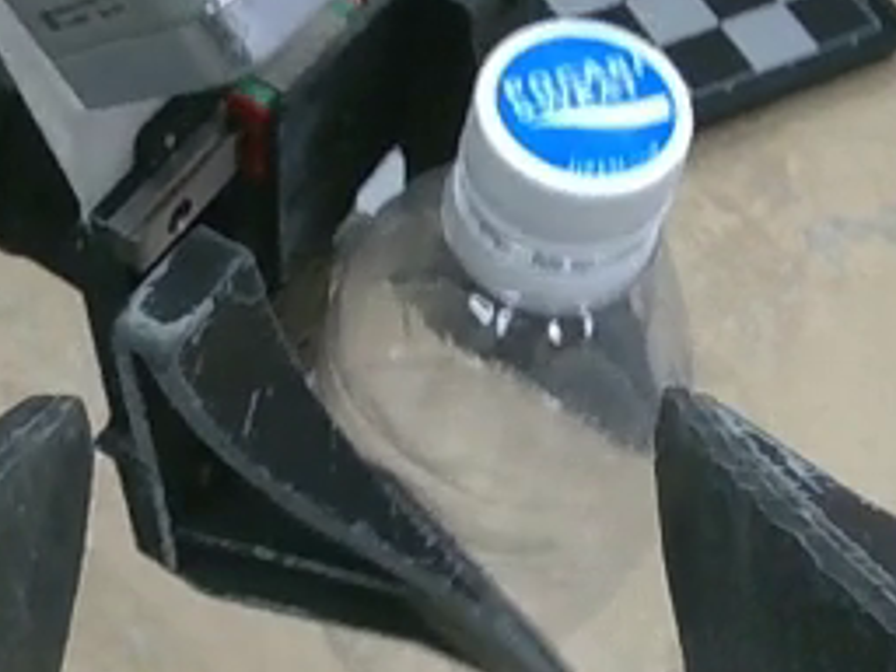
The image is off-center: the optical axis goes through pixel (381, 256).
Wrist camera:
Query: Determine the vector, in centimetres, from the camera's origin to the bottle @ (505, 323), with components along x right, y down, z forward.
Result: [1.9, 1.0, 20.9]
